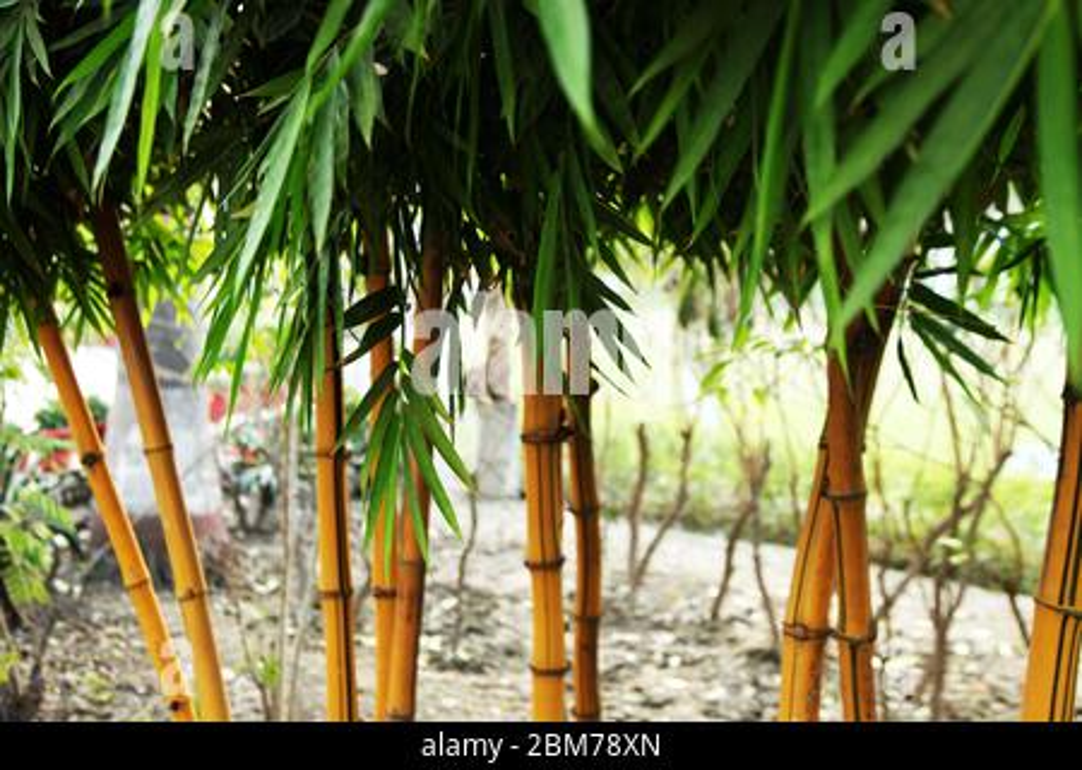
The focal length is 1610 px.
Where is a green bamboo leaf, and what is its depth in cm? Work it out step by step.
Location: (275, 174)
Opposite edges: (241, 275), (306, 80)
Size in the image = √((306 - 241)² + (275 - 80)²) = 206 px
Actual size ≈ 20.0 cm
Distance from the camera = focal length · actual size / size in the image = 1610 · 20.0 / 206 = 156.3 cm
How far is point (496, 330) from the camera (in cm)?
215.0
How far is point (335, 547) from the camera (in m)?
2.245
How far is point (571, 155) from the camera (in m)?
1.773
